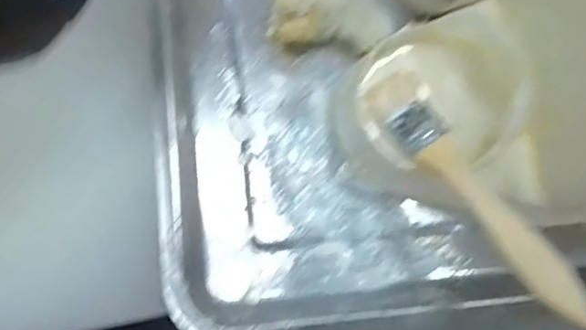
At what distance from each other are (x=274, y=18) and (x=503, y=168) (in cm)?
16.2

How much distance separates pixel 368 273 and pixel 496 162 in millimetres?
100

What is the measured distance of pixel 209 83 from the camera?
0.353m

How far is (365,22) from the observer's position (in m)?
0.342

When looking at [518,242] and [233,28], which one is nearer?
[518,242]

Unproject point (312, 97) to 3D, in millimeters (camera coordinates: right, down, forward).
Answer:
(12, -44, 352)

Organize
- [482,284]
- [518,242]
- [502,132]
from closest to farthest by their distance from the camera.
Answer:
[518,242], [502,132], [482,284]

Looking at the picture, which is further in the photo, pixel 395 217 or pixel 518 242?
pixel 395 217

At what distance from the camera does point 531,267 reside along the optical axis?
25.3 cm

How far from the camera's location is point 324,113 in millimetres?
350

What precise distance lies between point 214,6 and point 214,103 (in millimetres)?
69

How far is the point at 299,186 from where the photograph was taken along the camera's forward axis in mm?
348

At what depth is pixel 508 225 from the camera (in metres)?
0.264

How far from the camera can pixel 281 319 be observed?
0.317 meters

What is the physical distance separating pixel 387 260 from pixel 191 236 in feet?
0.391

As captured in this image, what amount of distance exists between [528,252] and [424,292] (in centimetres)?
9.1

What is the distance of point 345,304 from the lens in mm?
324

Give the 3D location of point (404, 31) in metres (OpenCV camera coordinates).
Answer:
(0.063, -0.075, 0.305)

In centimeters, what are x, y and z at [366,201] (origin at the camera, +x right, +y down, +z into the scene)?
(4.5, 2.2, 34.3)

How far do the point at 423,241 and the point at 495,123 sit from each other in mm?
89

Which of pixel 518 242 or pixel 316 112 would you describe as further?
pixel 316 112

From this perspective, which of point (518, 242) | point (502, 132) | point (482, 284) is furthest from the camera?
point (482, 284)

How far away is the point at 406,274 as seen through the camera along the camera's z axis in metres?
0.343
